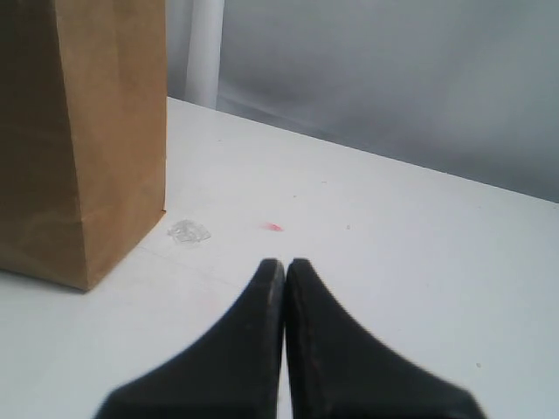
Operator: From where the camera is, is pixel <451, 353> the more distant one compared to pixel <527, 298>? (yes/no)
Robot: No
Operator: please estimate depth for pixel <44, 32>
Give it in centimeters.
Robot: 26.3
Operator: Tell me which of pixel <263, 147> and pixel <317, 67> is more distant from the lens.
Robot: pixel <317, 67>
Operator: When you look at this picture and think about how far things are from the camera, which would you say is nearer, pixel <219, 296> or pixel <464, 93>?
Robot: pixel <219, 296>
Operator: Using depth, how far is pixel <464, 93> from pixel <527, 298>? Give it in centimeters.
Robot: 38.3
